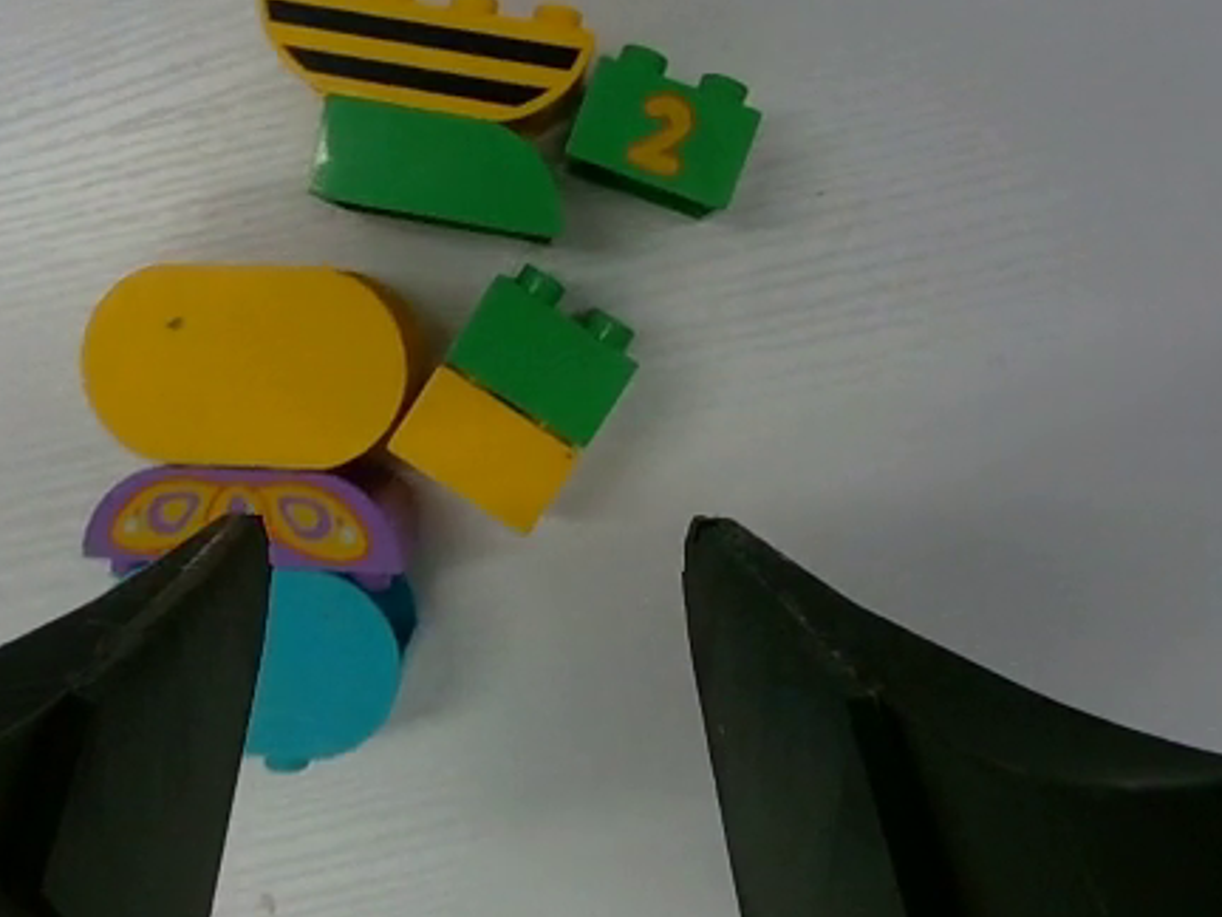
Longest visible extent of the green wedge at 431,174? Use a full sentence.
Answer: The span of the green wedge at 431,174 along its longest direction is 4.4 centimeters.
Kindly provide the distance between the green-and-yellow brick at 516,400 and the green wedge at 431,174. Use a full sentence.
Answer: Going straight from the green-and-yellow brick at 516,400 to the green wedge at 431,174 covers 4.4 centimeters.
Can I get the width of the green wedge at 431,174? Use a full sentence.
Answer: Width-wise, the green wedge at 431,174 comes in at 1.9 centimeters.
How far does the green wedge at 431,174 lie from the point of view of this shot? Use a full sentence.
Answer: From the viewpoint of this photo, the green wedge at 431,174 is 20.4 centimeters away.
